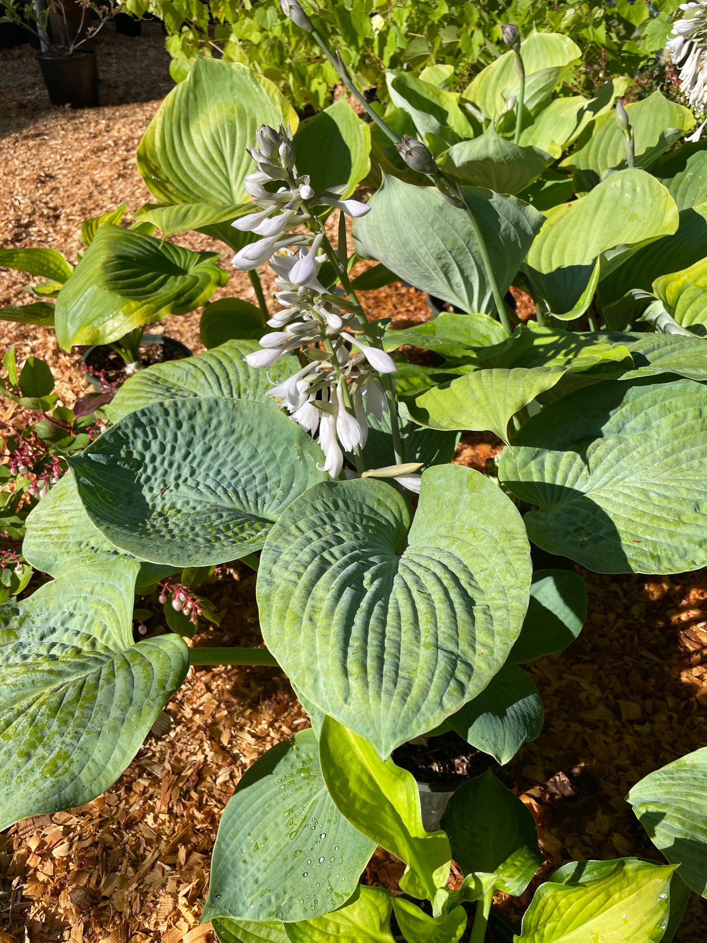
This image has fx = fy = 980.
* **distance camera to the black plastic nursery pot seen at <115, 361>:** 166 centimetres.
* **distance camera to the spot at pixel <186, 136>:** 140 centimetres.
* **distance camera to the spot at pixel <548, 642>:** 98 centimetres.
* **distance camera to the spot at pixel <91, 195>:** 223 centimetres.
